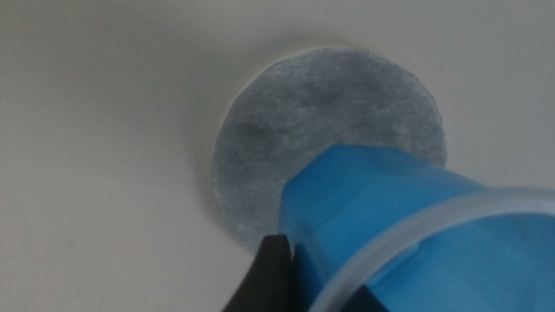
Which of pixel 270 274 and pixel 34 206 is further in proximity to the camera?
pixel 34 206

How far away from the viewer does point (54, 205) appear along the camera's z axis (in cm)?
18.7

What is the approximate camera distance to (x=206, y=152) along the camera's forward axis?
0.621ft

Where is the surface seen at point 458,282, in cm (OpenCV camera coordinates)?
(6.0, 4.2, 16.7)

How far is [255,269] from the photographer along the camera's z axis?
99 millimetres

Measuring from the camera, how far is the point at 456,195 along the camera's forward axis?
0.192 meters

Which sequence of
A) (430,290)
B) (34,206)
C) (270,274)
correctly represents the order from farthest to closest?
(34,206) → (430,290) → (270,274)

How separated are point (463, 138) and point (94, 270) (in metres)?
0.152

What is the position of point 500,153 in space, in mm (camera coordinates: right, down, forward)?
(90, -1, 203)

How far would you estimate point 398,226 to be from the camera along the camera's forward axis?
0.165m

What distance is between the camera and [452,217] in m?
0.178

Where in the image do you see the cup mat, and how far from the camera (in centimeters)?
(307, 113), 18.0 centimeters

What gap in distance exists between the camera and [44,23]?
175 millimetres

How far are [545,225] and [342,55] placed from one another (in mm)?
106

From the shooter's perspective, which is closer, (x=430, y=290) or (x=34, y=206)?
(x=430, y=290)

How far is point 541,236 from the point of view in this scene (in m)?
0.193
